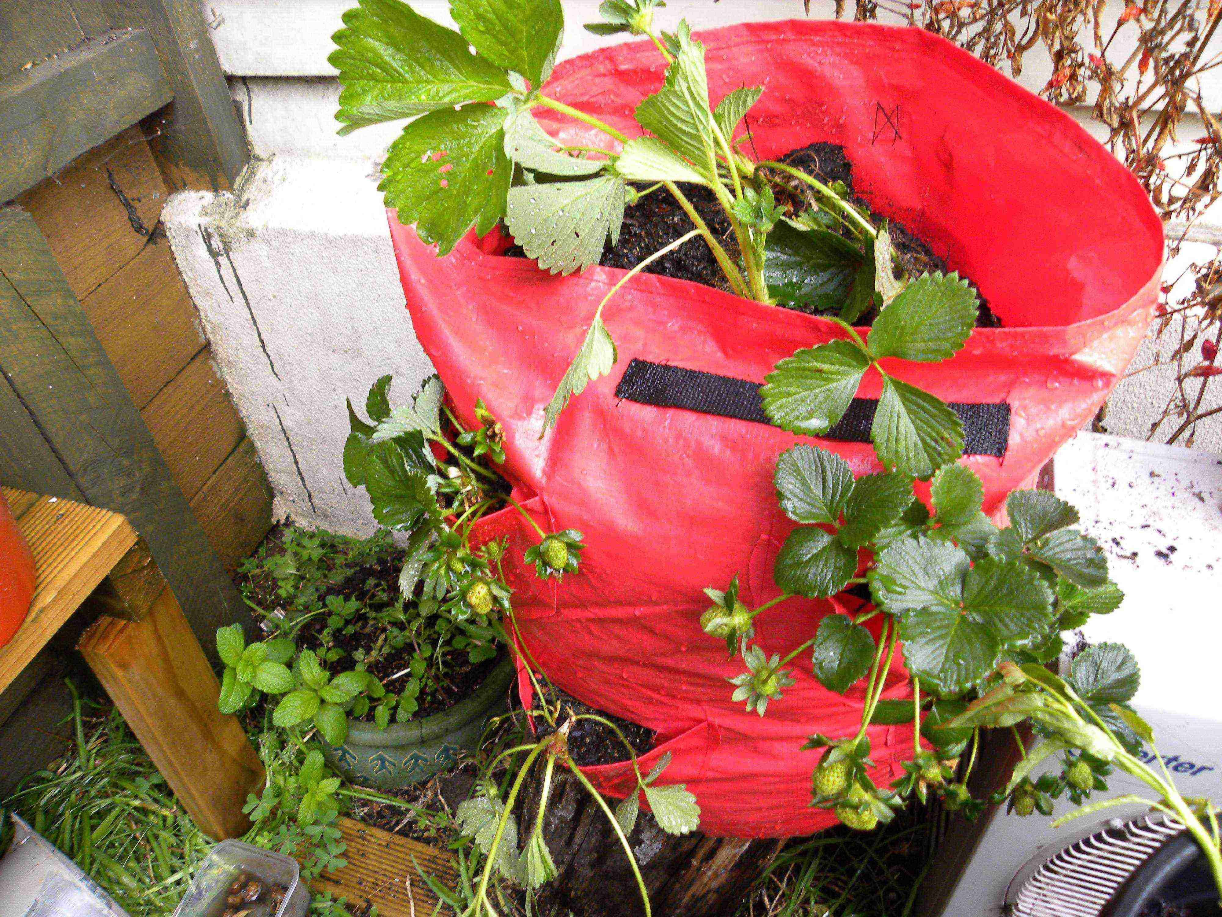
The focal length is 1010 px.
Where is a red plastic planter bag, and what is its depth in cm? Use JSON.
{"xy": [715, 351], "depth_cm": 45.0}
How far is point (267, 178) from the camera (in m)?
0.849
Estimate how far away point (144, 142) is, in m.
0.813
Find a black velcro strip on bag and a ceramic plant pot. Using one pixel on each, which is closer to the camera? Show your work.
Black velcro strip on bag: at (751, 404), depth ≈ 43.9 cm
Ceramic plant pot: at (419, 739), depth ≈ 80.8 cm
Depths: 43.9 < 80.8
Closer to the camera: black velcro strip on bag
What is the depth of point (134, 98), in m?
0.749
